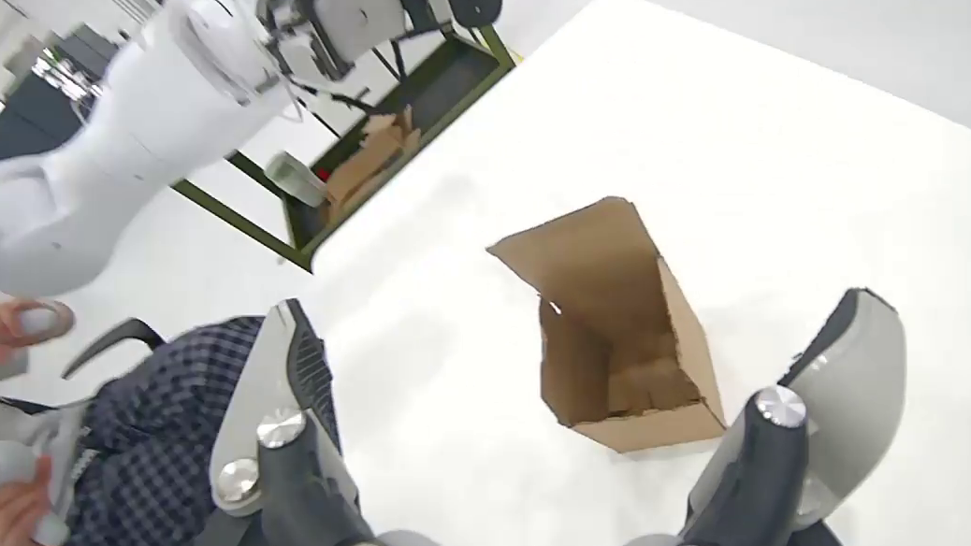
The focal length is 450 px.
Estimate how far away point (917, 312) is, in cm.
27.3
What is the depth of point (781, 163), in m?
0.372
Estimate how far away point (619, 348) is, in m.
0.354
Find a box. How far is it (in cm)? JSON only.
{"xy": [390, 137], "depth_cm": 100.6}
